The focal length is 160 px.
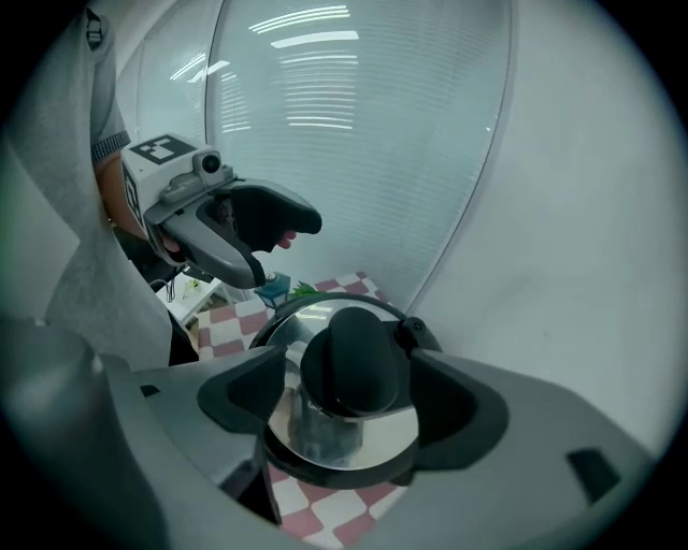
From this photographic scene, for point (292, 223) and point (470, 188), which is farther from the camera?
point (470, 188)

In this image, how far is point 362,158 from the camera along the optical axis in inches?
16.95

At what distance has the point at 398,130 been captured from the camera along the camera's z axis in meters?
0.357

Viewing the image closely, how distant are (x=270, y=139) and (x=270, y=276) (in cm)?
50.6

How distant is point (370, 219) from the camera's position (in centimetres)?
54.2

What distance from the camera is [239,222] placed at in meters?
0.152

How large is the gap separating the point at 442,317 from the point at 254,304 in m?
0.664

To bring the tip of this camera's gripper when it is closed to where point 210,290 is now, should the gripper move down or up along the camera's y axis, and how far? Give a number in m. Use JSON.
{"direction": "down", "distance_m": 0.054}

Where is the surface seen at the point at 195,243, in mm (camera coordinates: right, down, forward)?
(-91, -18, 78)

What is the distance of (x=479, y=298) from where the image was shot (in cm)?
44.0

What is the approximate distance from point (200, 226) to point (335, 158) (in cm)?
49.5

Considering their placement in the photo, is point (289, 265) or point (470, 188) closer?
point (470, 188)

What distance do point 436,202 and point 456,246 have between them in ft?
0.527

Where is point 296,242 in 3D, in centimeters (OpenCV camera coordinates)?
(-21.0, -13.3, 67.9)

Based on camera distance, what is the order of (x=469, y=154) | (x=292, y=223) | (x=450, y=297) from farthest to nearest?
(x=450, y=297) > (x=469, y=154) > (x=292, y=223)

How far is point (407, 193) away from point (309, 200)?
13.38 inches

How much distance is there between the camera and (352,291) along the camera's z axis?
56.9cm

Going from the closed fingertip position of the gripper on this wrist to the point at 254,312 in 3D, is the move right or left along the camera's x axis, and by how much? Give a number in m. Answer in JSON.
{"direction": "left", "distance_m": 0.260}

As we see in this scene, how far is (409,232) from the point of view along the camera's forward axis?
0.529 meters

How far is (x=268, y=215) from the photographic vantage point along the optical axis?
153mm

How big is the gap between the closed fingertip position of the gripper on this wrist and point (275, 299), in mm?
238

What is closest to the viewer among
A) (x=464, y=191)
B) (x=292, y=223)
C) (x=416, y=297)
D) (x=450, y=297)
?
(x=292, y=223)

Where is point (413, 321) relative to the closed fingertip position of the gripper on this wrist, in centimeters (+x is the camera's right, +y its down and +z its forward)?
(8.3, 0.2, 6.4)

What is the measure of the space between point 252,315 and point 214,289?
0.690m

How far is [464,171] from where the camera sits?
36.4 centimetres

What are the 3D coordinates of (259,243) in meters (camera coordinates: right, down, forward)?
(-0.098, -0.034, 0.173)

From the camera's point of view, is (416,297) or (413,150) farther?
(416,297)
